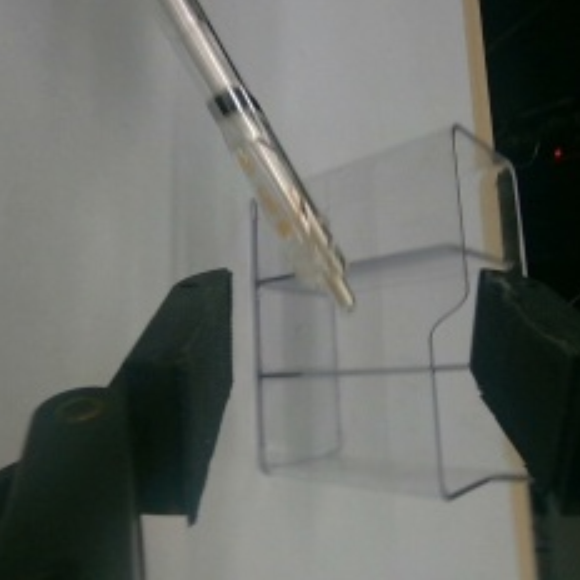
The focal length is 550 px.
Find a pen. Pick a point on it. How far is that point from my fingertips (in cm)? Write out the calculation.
Where the fingertips would meet: at (347, 311), depth ≈ 11.2 cm
Pen: at (298, 226), depth ≈ 14.2 cm
Forward = object depth - fingertip depth = 14.2 - 11.2 = 3.0 cm
Right of the fingertips ≈ -1.0 cm
Down from the fingertips ≈ -2.0 cm
Distance = sqrt(forward^2 + right^2 + down^2) = sqrt(3.0^2 + (-1.0)^2 + (-2.0)^2) = 3.7 cm
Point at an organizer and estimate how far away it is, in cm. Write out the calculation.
Position in the image: (376, 421)
Edge pixels: (387, 151), (387, 488)
Span in the image = 488 - 151 = 337 px
True span ≈ 12.5 cm
Distance = focal length * true span / span in the image = 550 * 12.5 / 337 = 20.4 cm
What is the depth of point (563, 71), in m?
1.370
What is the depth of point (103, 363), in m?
0.189
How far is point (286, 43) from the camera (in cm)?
29.7
